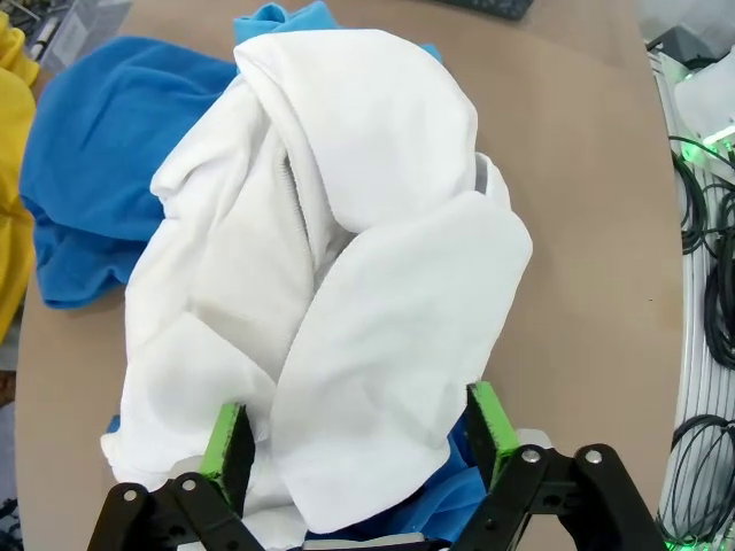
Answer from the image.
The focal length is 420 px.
Relative to the camera, the spot at pixel (x=678, y=18) sits at a depth of one hundred twenty-one centimetres.
From where the picture was taken, the spot at pixel (x=481, y=491) is about twenty centimetres away.
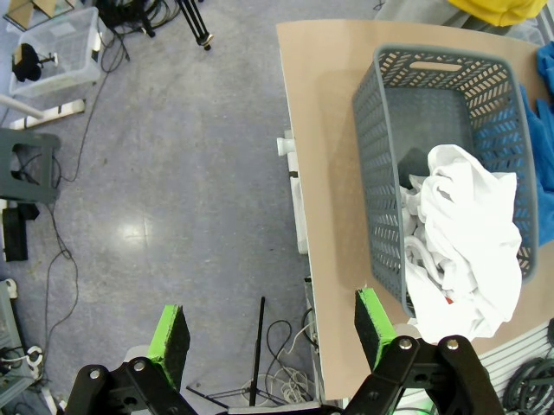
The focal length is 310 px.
Relative to the camera, the spot at pixel (x=15, y=228) sits at a depth of one hundred twenty centimetres.
From where the picture was taken, the spot at pixel (x=394, y=23) is about forty-two centimetres away.
